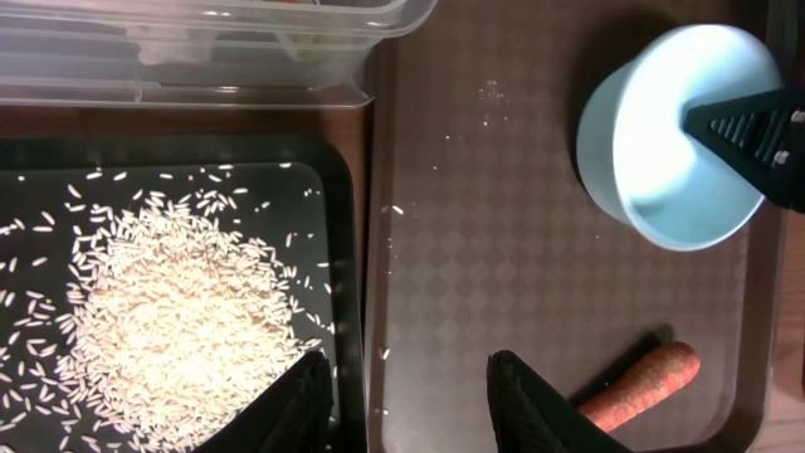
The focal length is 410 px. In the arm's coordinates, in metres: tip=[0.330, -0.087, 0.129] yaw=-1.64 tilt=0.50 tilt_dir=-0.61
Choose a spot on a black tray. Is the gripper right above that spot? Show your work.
Black tray: at (54, 161)
Going straight down, the gripper lands at: (337, 280)
Offset right in the picture ≈ -0.129 m
Offset up in the picture ≈ 0.060 m
Picture right, in the arm's axes = (cos(yaw), sin(yaw)) = (cos(-1.64), sin(-1.64)) = (-0.069, -0.998)
Picture up, in the arm's axes = (-sin(yaw), cos(yaw)) = (0.998, -0.069)
Move = offset right × picture right + offset up × picture up = -0.129 × (-0.069, -0.998) + 0.060 × (0.998, -0.069) = (0.069, 0.125) m
Goal = tip + move = (0.330, -0.087) + (0.069, 0.125) = (0.399, 0.038) m
Length of the move = √(0.069² + 0.125²) = 0.143 m
Lined up (within 0.02 m)? 0.143 ≥ 0.02, so no
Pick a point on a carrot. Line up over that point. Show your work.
Carrot: at (663, 371)
Going straight down, the gripper lands at: (337, 280)
Offset right in the picture ≈ 0.202 m
Offset up in the picture ≈ -0.061 m
Picture right, in the arm's axes = (cos(yaw), sin(yaw)) = (cos(-1.64), sin(-1.64)) = (-0.069, -0.998)
Picture up, in the arm's axes = (-sin(yaw), cos(yaw)) = (0.998, -0.069)
Move = offset right × picture right + offset up × picture up = 0.202 × (-0.069, -0.998) + (-0.061) × (0.998, -0.069) = (-0.075, -0.197) m
Goal = tip + move = (0.330, -0.087) + (-0.075, -0.197) = (0.255, -0.284) m
Length of the move = √((-0.075)² + (-0.197)²) = 0.211 m
Lined up already (within 0.02 m)? 0.211 ≥ 0.02, so no
